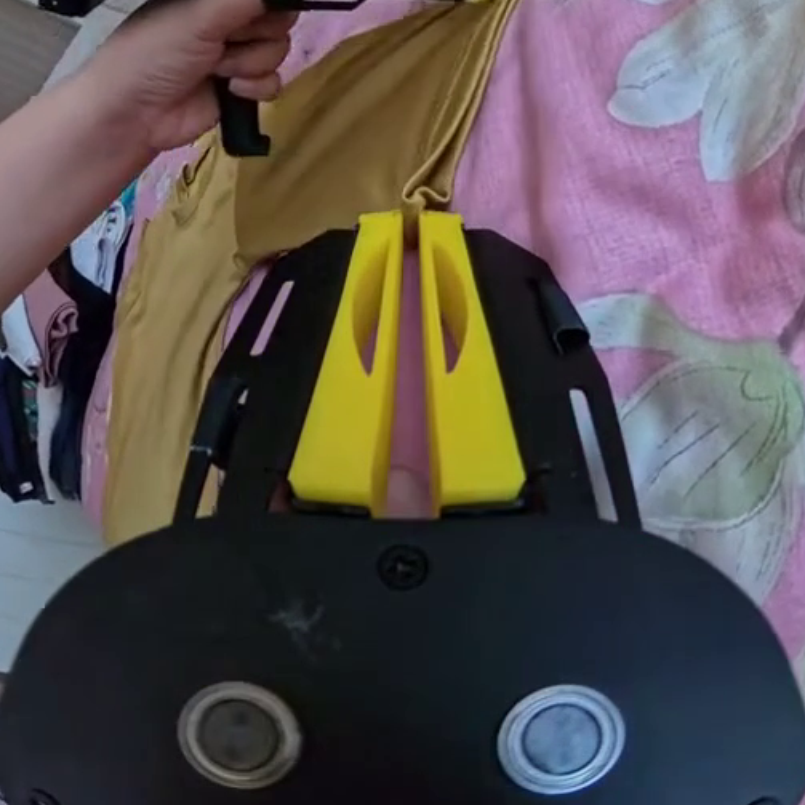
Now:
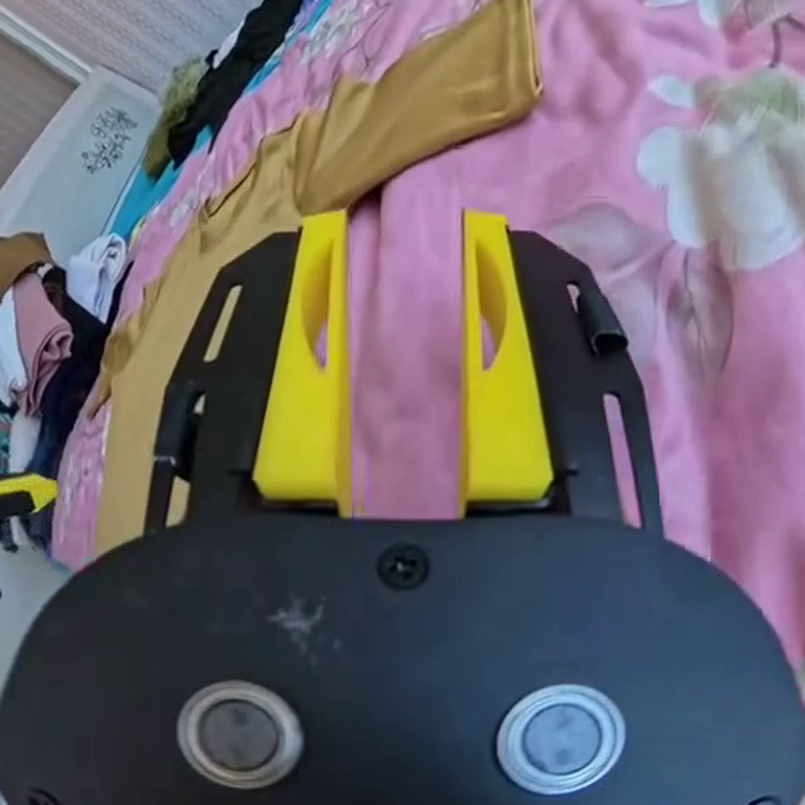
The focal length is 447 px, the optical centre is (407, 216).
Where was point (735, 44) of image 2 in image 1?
[740, 241]
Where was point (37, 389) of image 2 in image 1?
[52, 363]
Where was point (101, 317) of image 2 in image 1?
[105, 287]
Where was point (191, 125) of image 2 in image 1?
hidden
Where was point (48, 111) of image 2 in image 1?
[54, 57]
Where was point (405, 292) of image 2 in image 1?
hidden
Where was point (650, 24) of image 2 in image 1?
[608, 149]
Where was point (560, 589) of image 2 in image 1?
on the gripper
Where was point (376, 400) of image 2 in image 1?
hidden
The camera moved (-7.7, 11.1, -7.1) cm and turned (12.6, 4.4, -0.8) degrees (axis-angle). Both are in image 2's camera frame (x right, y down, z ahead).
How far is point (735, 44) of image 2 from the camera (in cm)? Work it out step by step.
In image 1: (740, 241)
Lens distortion: too large to triangulate
Depth by eye ≈ 17.0 cm
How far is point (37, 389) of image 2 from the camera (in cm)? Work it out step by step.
In image 1: (52, 363)
Lens distortion: too large to triangulate
Depth by eye ≈ 68.9 cm
